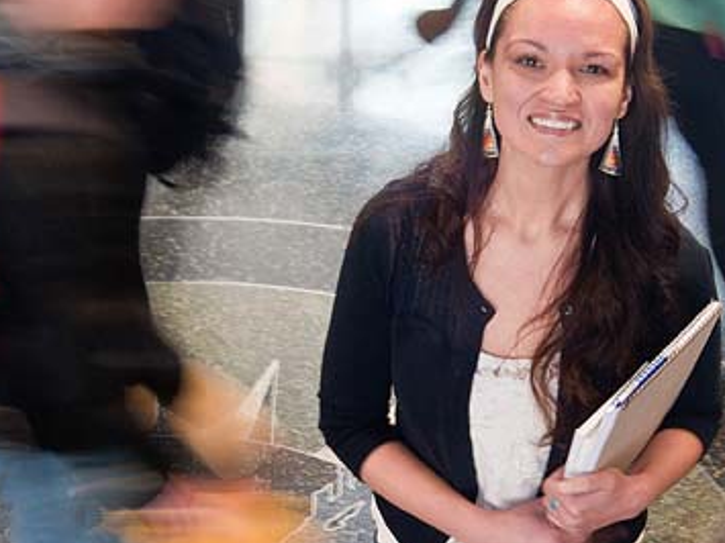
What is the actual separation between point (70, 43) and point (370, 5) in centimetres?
480

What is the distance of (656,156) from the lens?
234 cm

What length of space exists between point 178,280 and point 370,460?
2.87m

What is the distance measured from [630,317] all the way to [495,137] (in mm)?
333

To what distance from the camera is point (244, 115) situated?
6354 millimetres

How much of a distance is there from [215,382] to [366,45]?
284cm

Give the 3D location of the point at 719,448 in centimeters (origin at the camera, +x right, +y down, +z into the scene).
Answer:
(100, 49, 444)

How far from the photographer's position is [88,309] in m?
2.65

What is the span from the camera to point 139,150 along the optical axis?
2.69 metres

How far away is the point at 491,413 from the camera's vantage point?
232 cm

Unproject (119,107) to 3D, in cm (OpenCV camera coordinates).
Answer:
(-41, -27, 266)

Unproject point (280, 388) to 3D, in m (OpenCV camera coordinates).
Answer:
(-0.24, 0.35, 4.66)

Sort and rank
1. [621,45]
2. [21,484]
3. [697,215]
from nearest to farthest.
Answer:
[621,45]
[21,484]
[697,215]

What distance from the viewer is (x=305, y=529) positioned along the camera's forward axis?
162 inches

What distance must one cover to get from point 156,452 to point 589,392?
102 centimetres

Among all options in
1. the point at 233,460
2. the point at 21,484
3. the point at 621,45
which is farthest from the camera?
the point at 233,460

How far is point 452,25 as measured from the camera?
279 inches

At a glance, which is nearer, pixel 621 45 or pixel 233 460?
pixel 621 45

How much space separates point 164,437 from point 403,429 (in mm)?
1408

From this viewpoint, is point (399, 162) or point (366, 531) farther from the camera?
point (399, 162)

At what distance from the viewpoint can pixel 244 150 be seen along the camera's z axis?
19.9 feet

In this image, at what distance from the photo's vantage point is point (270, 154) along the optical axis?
608 centimetres

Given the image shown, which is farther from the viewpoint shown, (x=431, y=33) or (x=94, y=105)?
(x=431, y=33)
